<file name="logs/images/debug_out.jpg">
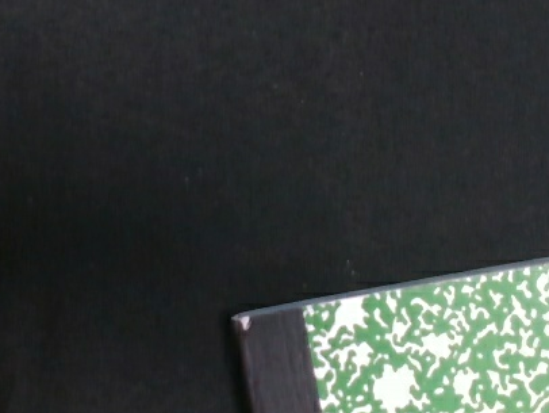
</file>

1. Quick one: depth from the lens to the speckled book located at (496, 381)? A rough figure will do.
~221 millimetres
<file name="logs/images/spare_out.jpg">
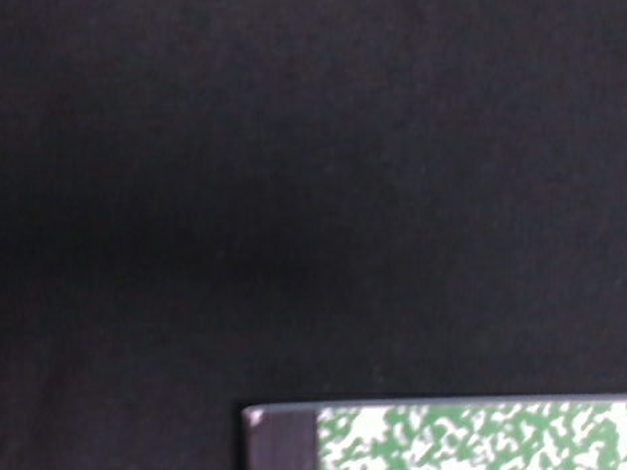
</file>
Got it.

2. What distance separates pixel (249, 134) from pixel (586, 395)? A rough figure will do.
~109 millimetres
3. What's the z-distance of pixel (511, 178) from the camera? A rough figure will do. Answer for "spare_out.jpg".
~208 millimetres
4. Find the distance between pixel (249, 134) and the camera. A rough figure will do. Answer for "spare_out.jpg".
~212 millimetres
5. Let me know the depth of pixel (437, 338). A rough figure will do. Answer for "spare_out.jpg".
~208 millimetres
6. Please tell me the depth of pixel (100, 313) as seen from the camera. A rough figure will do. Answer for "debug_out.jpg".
~231 millimetres
